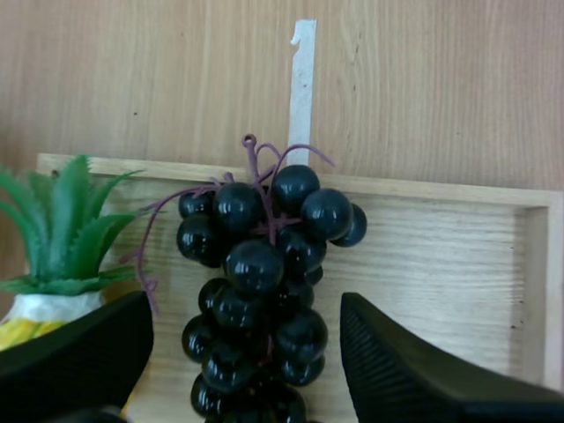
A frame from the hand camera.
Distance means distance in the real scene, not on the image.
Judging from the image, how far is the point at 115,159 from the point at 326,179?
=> 0.105 m
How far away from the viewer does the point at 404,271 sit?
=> 0.179 m
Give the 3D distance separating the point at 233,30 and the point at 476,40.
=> 0.138 m
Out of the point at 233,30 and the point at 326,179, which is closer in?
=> the point at 326,179
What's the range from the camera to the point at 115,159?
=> 0.170 m
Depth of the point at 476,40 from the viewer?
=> 0.192 m
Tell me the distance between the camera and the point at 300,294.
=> 0.136 m
